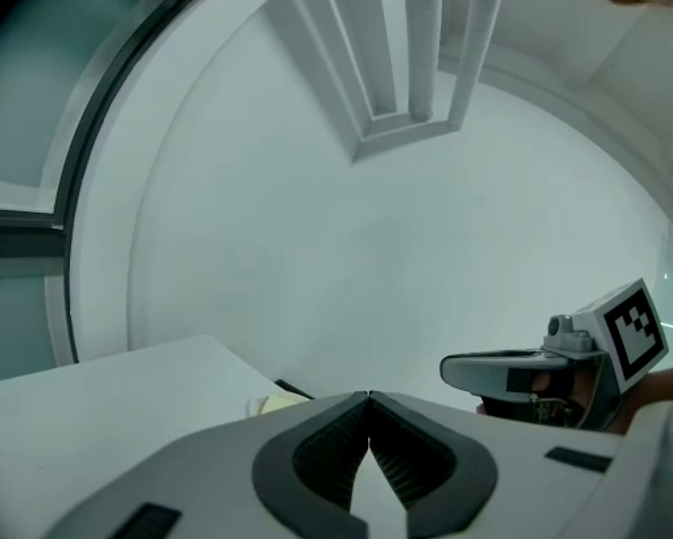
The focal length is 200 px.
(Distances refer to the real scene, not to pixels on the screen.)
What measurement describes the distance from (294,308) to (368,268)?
1.581 ft

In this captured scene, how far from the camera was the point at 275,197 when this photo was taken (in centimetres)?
72.3

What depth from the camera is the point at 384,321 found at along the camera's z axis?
1.025m

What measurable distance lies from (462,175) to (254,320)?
126.9 cm

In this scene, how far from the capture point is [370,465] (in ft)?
0.809

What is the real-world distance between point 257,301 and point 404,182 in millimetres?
943

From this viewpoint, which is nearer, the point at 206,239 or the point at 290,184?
the point at 206,239

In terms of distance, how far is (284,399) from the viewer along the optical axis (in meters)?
0.350

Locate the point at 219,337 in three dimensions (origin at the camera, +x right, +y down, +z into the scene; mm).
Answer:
(-448, 246, 687)

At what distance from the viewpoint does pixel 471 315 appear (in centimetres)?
86.6

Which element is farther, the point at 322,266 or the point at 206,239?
the point at 322,266

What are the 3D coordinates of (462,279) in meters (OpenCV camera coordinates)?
(0.639, 0.040, 0.891)

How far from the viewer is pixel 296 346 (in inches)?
47.60

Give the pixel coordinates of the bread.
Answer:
[277, 404]

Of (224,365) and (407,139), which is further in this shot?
(407,139)

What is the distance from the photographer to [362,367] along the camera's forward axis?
106.3 cm

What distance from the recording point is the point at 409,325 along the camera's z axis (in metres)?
0.977

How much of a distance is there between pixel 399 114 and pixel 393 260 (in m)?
0.910
